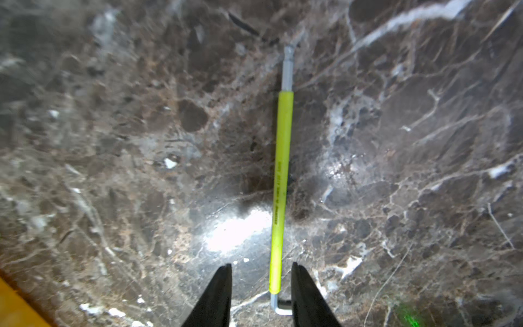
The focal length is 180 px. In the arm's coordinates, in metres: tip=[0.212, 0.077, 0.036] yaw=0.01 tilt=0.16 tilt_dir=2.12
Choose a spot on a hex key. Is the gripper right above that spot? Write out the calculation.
Hex key: at (280, 181)
Spot straight below the gripper: (263, 235)
Error right in the picture ≈ 0.009 m
Error up in the picture ≈ 0.039 m
Picture right, in the arm's axes = (cos(yaw), sin(yaw)) = (cos(0.01), sin(0.01)) = (1.000, 0.010)
Picture up, in the arm's axes = (-sin(yaw), cos(yaw)) = (-0.010, 1.000)
Move = error right × picture right + error up × picture up = 0.009 × (1.000, 0.010) + 0.039 × (-0.010, 1.000) = (0.009, 0.039) m
Target = tip + move = (0.212, 0.077) + (0.009, 0.039) = (0.221, 0.116) m
Length of the move = √(0.009² + 0.039²) = 0.040 m
Lined up (within 0.02 m)? 0.040 ≥ 0.02, so no
